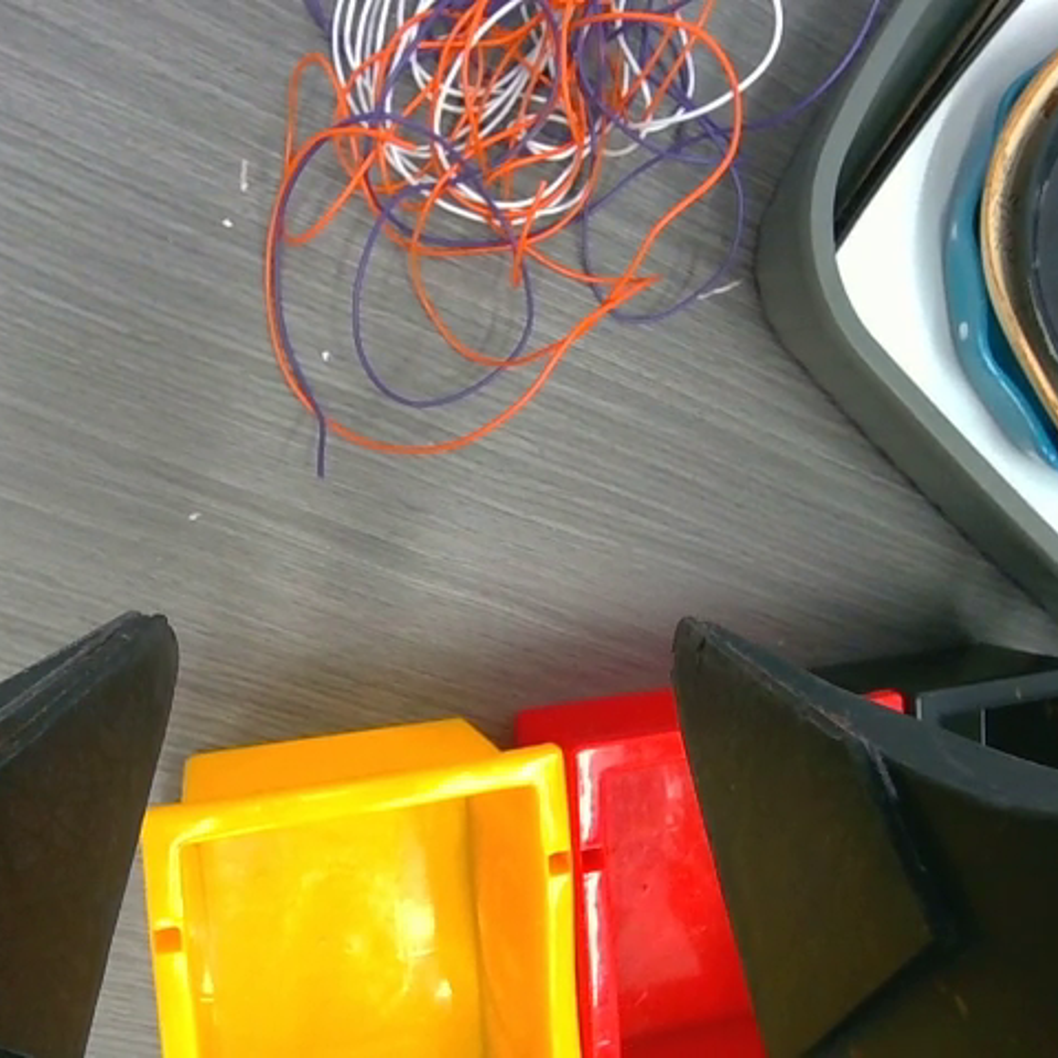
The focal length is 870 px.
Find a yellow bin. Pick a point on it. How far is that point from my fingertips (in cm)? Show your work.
Where the fingertips would meet: at (421, 640), depth ≈ 14.9 cm
Yellow bin: at (358, 893), depth ≈ 31.4 cm
Forward = object depth - fingertip depth = 31.4 - 14.9 = 16.5 cm
Right of the fingertips ≈ -2.7 cm
Down from the fingertips ≈ 11.3 cm
Distance = sqrt(forward^2 + right^2 + down^2) = sqrt(16.5^2 + (-2.7)^2 + 11.3^2) = 20.2 cm
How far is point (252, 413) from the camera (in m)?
0.302
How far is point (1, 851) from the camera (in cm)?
9.1
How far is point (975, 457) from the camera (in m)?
0.302
